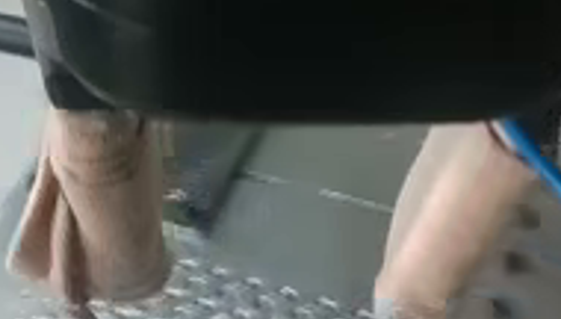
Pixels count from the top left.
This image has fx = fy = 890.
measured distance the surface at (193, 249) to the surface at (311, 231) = 2.6 inches.
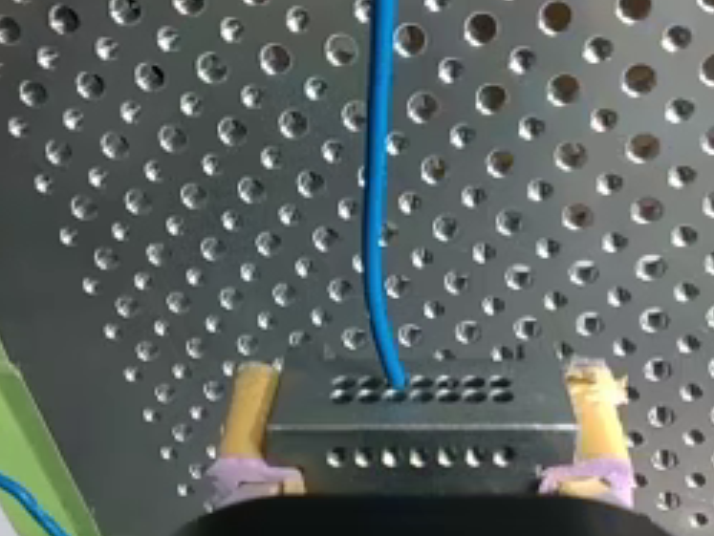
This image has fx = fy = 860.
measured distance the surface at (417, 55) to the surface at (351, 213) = 2.3 inches.
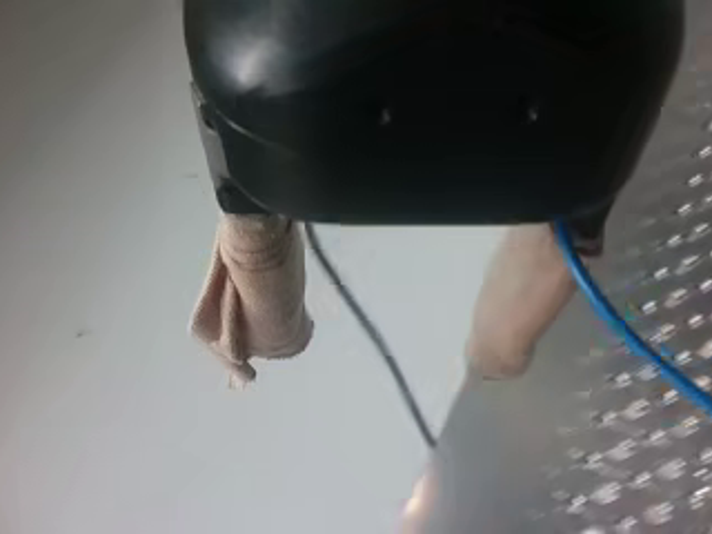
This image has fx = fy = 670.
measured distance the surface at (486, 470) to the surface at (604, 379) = 2.7 inches.
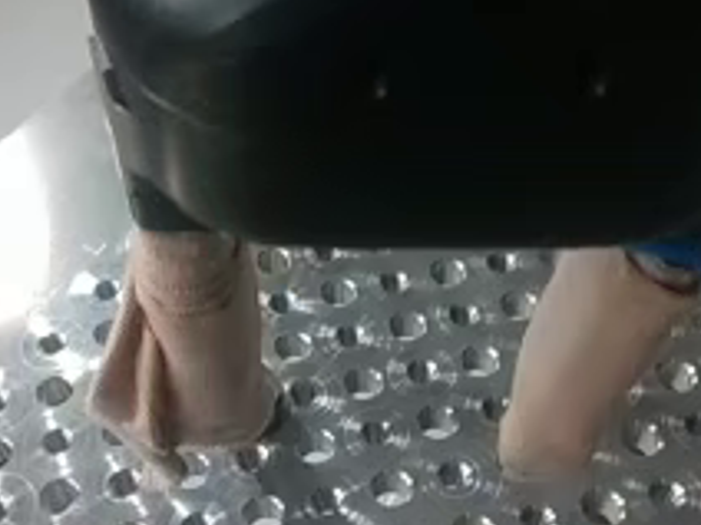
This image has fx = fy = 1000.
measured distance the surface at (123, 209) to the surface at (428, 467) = 4.4 inches.
